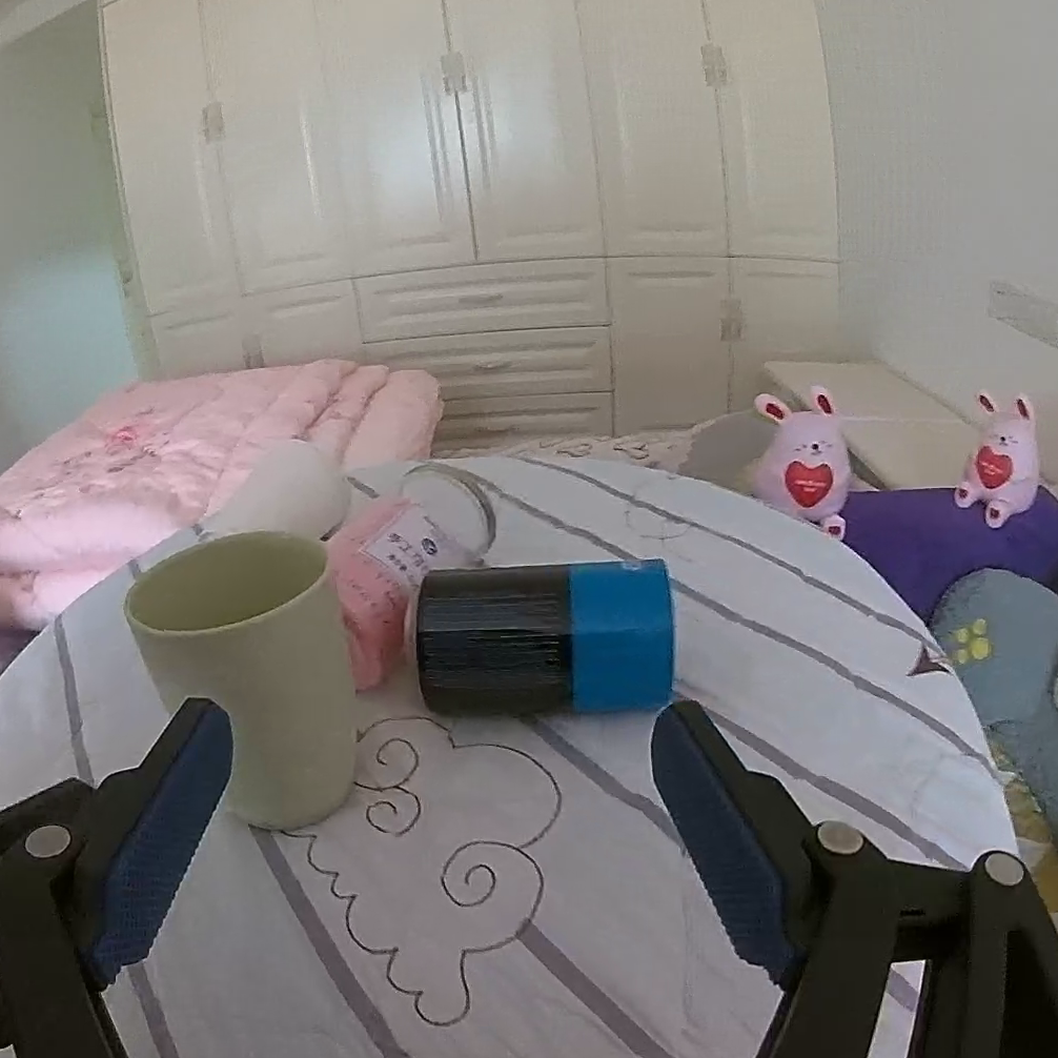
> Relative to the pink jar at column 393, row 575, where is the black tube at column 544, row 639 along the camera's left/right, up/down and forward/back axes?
0.063 metres to the right / 0.023 metres down / 0.049 metres back.
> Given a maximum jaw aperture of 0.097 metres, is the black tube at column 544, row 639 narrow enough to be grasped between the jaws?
Yes.
